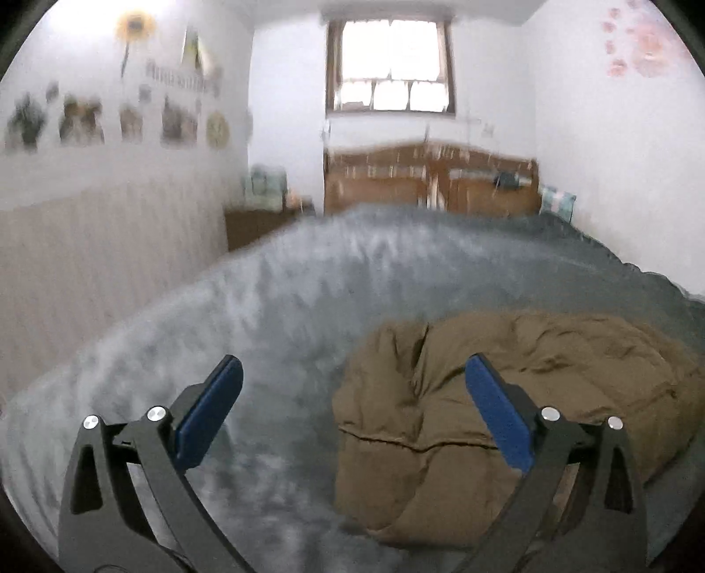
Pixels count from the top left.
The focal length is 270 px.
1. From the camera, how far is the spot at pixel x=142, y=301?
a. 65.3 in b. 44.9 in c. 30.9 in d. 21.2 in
b. 44.9 in
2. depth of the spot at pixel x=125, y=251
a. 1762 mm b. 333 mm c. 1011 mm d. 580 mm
c. 1011 mm
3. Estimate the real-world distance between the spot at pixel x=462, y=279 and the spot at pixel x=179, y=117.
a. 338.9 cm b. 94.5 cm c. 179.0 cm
c. 179.0 cm
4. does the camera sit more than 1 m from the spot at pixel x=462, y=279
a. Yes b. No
b. No
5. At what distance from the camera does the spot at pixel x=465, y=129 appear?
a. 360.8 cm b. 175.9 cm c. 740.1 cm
b. 175.9 cm
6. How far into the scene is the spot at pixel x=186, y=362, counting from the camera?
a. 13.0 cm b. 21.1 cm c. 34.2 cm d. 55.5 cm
c. 34.2 cm
